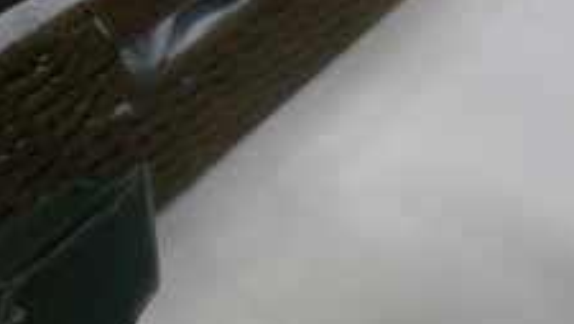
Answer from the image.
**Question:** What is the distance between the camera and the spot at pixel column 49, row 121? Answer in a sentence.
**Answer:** I'd estimate 0.265 metres.

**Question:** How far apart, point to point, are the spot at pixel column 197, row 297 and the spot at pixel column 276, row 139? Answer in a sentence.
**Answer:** That's roughly 0.102 metres.

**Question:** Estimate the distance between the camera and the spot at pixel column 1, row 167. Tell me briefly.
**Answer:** Roughly 0.261 metres.

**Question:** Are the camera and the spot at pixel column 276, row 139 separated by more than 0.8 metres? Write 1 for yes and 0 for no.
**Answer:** 0

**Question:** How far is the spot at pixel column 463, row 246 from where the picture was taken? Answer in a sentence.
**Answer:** I'd estimate 0.245 metres.

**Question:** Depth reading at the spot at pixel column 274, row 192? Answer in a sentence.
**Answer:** The spot at pixel column 274, row 192 sits about 0.306 metres away.

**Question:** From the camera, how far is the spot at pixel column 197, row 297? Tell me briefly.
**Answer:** Depth: 0.281 metres.

